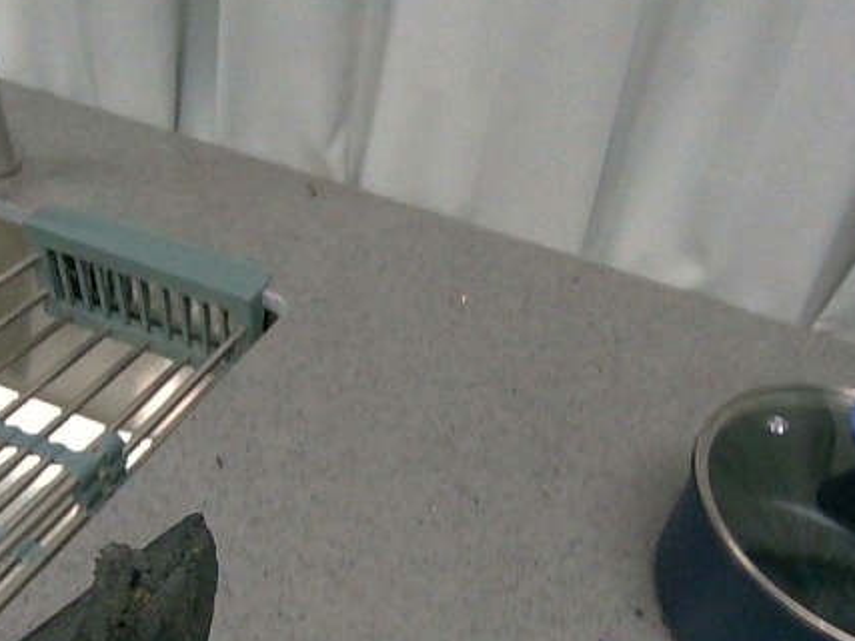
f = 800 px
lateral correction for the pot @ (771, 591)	right
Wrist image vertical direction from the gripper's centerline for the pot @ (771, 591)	down
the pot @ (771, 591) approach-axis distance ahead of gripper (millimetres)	164
